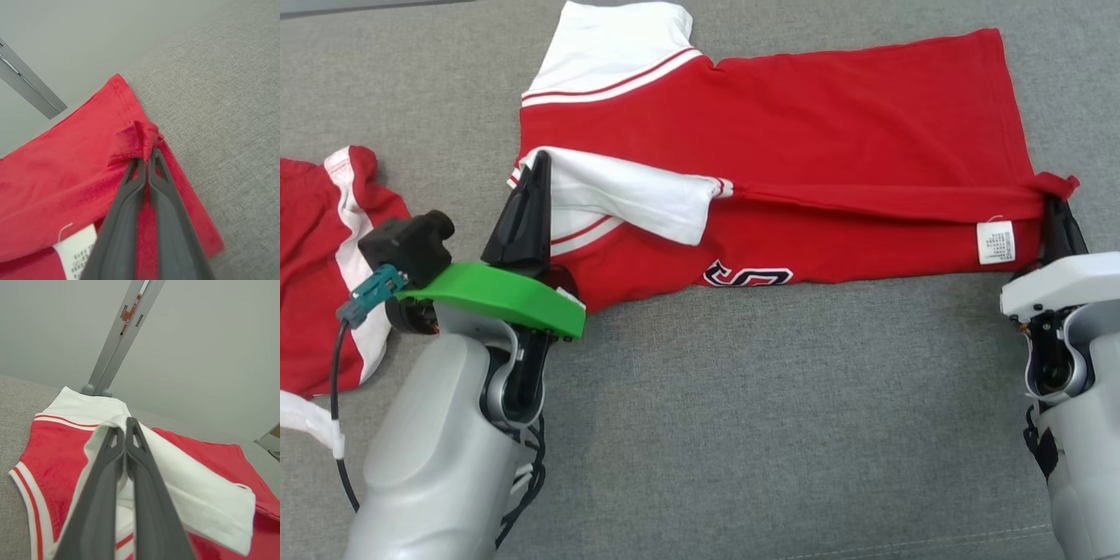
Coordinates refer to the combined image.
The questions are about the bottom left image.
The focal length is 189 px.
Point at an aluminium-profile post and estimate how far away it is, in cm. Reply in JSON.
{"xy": [118, 338], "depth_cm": 55.5}
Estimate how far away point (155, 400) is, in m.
0.726
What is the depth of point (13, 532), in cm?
13.5
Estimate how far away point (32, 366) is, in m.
0.550
